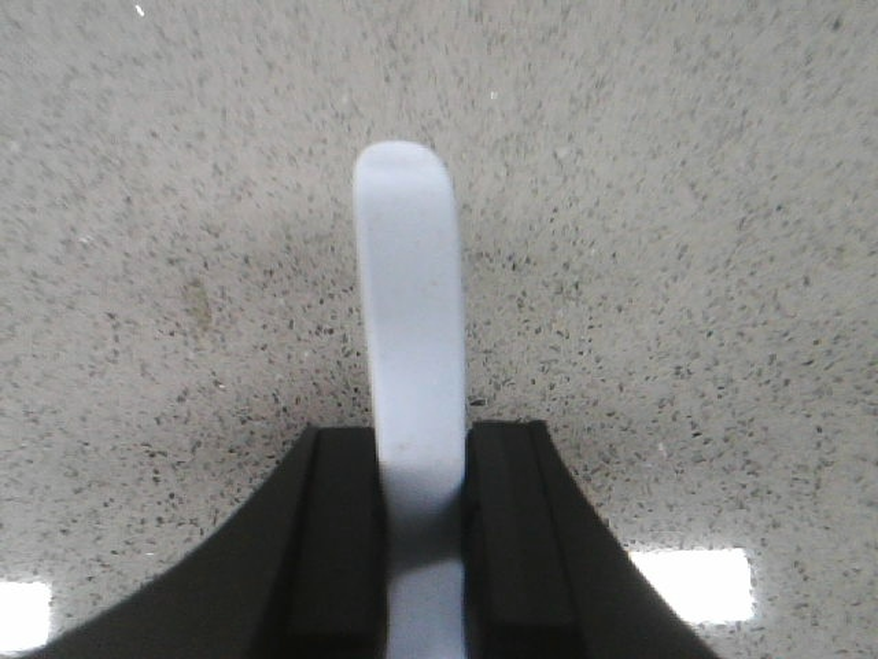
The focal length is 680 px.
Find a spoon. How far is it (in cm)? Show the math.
Location: (408, 301)
Opposite edges: (373, 403), (466, 397)
Size in pixels = √((466 − 373)² + (403 − 397)²) = 93 px
Real size ≈ 1.3 cm
Depth = focal length × real size / size in pixels = 680 × 1.3 / 93 = 9.5 cm
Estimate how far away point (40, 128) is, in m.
0.294
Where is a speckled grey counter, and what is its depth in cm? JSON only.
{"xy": [714, 273], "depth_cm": 26.3}
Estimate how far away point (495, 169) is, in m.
0.278
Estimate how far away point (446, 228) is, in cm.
9.0
